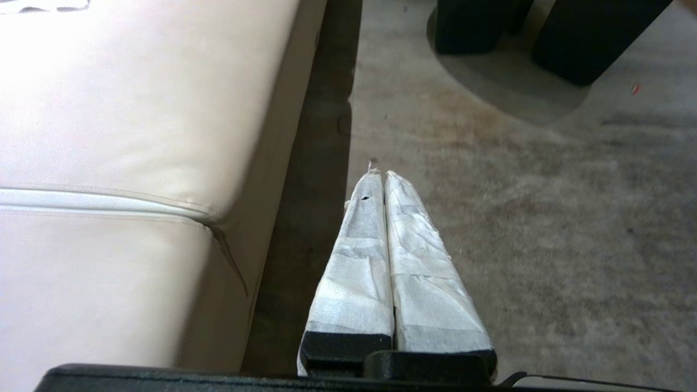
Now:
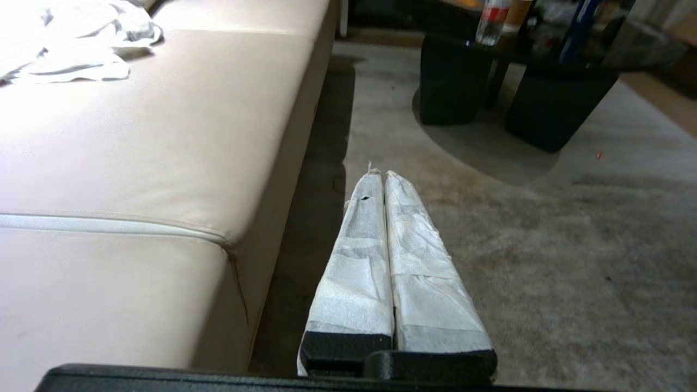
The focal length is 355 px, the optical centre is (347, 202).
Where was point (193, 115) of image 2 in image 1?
[167, 56]
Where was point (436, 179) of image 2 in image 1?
[450, 119]
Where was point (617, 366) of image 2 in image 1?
[629, 322]
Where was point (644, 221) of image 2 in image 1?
[678, 166]
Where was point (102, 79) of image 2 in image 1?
[57, 9]
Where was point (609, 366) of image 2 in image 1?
[621, 322]
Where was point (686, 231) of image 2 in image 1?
out of view
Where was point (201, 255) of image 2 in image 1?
[180, 238]
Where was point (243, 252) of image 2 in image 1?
[232, 225]
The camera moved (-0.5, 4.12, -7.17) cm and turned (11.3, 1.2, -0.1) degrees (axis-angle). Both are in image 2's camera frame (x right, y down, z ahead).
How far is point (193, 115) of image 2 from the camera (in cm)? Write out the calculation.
Same point in image 1: (167, 56)
Lens distortion: small
With the camera's turn undone = (167, 56) rotated by (-11.3, -1.2, 0.1) degrees = (169, 131)
Disparity in x = 169 − 193 = -24 px
Pixels from centre = 169 − 347 = -178 px
Depth = (focal length × move right − pixels from centre × move ahead) ÷ disparity = (355 × (-0.5) − (-178) × (-7.17)) ÷ (-24) = (-177.5 − 1276.26) ÷ (-24) = -1453.76 ÷ (-24) = 60.6 cm
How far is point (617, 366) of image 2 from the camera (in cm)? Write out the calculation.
Same point in image 1: (629, 322)
Lens distortion: small
With the camera's turn undone = (629, 322) rotated by (-11.3, -1.2, 0.1) degrees = (642, 404)
Disparity in y = 404 − 366 = 38 px
Pixels from centre = 404 − 202 = 202 px
Depth = (focal length × move down − pixels from centre × move ahead) ÷ disparity = (355 × 4.12 − 202 × (-7.17)) ÷ 38 = (1462.6 − (-1448.34)) ÷ 38 = 2910.94 ÷ 38 = 76.6 cm
